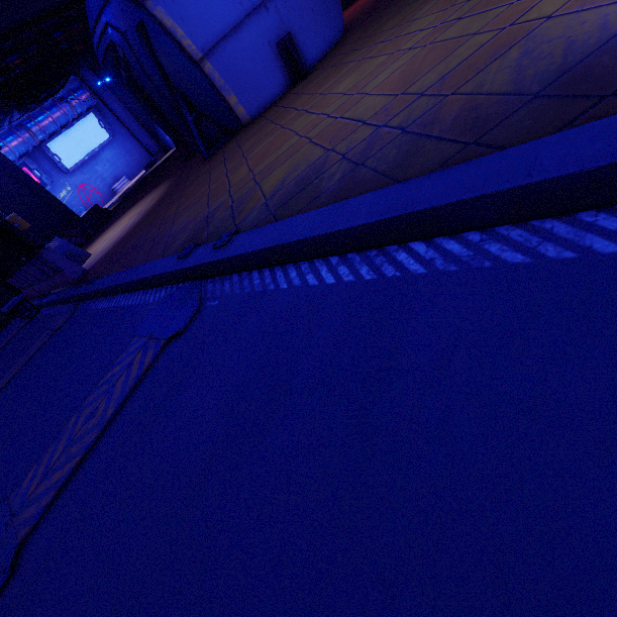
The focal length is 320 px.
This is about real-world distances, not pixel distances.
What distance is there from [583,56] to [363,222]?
160 cm

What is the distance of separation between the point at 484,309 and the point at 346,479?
2.90ft

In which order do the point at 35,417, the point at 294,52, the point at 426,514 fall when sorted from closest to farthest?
1. the point at 426,514
2. the point at 35,417
3. the point at 294,52

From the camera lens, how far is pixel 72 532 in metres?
1.96

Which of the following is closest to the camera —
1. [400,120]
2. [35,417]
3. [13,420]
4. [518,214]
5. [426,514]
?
[426,514]

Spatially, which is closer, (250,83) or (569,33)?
(569,33)

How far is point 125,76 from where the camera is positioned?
10982 mm

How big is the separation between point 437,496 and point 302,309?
1312mm

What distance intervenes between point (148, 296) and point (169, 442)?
2.78 m

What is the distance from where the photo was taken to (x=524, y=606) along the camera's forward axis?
0.77 meters

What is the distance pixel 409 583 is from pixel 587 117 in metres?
2.12

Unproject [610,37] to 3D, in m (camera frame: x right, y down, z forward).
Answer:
(1.75, -1.57, 1.89)

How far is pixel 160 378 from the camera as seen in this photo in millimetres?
2612

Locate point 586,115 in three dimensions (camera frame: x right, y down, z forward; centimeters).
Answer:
(136, -94, 159)

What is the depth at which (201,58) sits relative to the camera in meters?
7.91

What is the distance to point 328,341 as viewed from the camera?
1.76m

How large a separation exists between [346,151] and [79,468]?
3529mm

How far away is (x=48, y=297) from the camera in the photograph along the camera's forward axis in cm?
957

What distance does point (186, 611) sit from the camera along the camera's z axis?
1238mm

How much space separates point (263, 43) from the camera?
8.02m

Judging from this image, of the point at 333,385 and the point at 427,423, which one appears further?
the point at 333,385

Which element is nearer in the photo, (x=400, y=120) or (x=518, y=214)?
(x=518, y=214)

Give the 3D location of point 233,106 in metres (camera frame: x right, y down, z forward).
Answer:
(-1.99, -5.39, 8.74)
